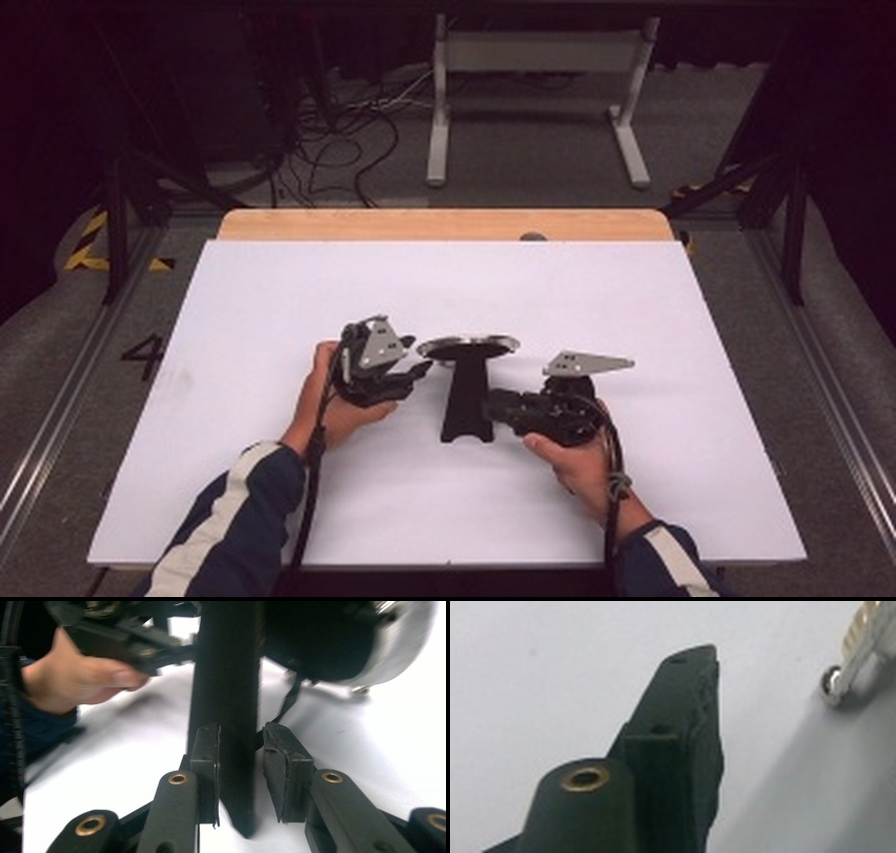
How do point <695, 849> and point <865, 674> compare, which is closer to the camera?
Answer: point <695, 849>
At what distance from the camera does point <635, 839> appear? Report lengths in m. Round it. Number only.
Answer: 0.07
Point <702, 624>: more than 0.4 m from the lens or not?
Answer: No.
Could you tell me how far apart point <695, 849> and point <869, 831> really are? Report lengths in m. Round it. Number only.
Answer: 0.06
Say the depth of point <782, 831>. Report lengths in m. Round it. Number only.
Answer: 0.14
How far from the camera would you say point <513, 779> is? Report lengths in m. Round it. Number only.
Answer: 0.18
Find the depth of point <869, 831>. Report lengths in m. Round it. Number only.
Answer: 0.13
What's the 3D distance point <702, 624> to point <865, 674>? Report lengths in m. Round it. Number only.
Answer: 0.06
